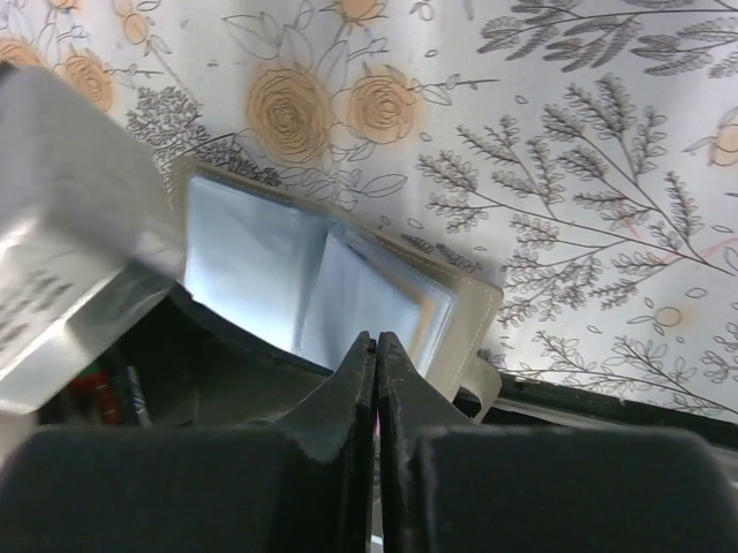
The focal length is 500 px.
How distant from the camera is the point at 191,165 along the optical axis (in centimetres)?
23.9

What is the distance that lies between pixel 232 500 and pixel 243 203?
209mm

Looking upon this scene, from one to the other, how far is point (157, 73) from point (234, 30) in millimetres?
46

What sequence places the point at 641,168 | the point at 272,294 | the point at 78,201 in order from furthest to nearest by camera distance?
the point at 272,294 → the point at 641,168 → the point at 78,201

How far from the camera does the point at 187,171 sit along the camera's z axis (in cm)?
24.1

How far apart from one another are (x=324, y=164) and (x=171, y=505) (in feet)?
0.63

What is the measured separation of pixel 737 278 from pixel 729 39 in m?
0.08

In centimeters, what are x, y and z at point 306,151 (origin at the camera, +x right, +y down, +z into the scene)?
(-2.7, -5.3, 21.4)

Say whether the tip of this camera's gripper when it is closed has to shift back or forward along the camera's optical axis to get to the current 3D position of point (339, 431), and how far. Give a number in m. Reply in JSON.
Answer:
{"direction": "back", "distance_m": 0.072}

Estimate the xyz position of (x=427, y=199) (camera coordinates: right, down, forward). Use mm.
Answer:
(24, -31, 205)

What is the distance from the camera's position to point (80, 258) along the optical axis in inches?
2.82

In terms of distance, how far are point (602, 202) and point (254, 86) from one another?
0.15 metres

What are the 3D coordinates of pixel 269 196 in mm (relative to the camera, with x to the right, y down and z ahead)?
(-46, -37, 231)

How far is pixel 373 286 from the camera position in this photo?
0.655 feet

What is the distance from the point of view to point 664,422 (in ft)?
0.70

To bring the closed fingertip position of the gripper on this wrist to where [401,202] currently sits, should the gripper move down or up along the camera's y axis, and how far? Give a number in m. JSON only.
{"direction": "up", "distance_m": 0.051}

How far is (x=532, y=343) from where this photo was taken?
0.718 feet

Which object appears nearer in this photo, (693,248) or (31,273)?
(31,273)

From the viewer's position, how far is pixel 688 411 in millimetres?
207

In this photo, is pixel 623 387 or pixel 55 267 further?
pixel 623 387

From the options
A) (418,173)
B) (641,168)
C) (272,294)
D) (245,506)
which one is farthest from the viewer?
(272,294)

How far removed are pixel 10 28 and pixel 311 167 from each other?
163 millimetres

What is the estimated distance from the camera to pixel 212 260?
0.25 metres

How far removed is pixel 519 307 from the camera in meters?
0.21

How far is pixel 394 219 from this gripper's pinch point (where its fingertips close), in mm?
80

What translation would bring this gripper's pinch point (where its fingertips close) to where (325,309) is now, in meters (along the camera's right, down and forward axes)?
(-0.022, -0.005, 0.074)

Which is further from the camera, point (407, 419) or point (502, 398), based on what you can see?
point (502, 398)
